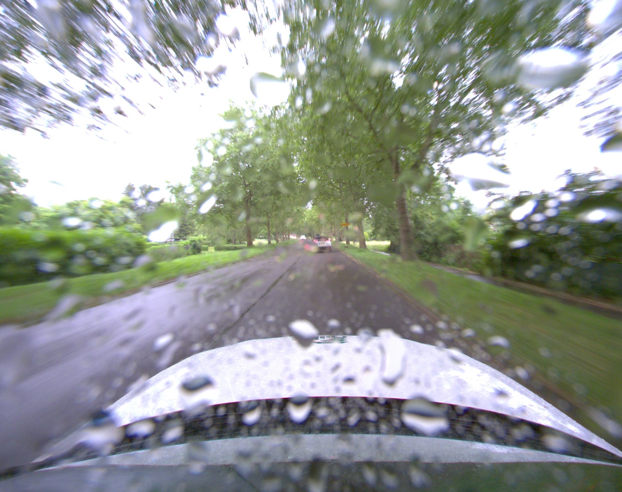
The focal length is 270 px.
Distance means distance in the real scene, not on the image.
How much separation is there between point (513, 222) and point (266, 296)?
1373 cm

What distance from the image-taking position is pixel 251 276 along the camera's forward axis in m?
10.4

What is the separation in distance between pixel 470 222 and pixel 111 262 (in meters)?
26.5

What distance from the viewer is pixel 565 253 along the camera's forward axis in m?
11.2

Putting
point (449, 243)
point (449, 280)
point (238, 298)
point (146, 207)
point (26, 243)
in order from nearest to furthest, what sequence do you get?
point (238, 298) → point (449, 280) → point (26, 243) → point (449, 243) → point (146, 207)

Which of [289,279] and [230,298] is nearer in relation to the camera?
[230,298]

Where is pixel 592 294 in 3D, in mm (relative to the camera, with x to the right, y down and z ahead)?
(11030, 1865, 10042)

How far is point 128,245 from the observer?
19.2 metres

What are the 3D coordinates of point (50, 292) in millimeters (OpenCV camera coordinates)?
(-6352, 1116, 6807)

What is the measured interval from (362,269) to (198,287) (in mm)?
6790

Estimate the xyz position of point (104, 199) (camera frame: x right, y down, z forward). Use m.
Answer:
(-18.81, -4.21, 24.92)

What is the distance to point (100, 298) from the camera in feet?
22.7

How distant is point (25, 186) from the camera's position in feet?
128

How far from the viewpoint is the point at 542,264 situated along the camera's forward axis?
1272 cm

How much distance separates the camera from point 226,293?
7.43m

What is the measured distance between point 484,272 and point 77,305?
19.5m

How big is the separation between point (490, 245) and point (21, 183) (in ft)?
180

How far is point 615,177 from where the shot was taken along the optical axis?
9121 mm

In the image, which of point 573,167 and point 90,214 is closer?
point 573,167

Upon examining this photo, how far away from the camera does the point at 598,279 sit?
9994 mm

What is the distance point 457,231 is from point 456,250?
2.01m

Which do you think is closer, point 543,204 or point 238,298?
point 238,298

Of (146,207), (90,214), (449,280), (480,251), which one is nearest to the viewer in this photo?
(449,280)
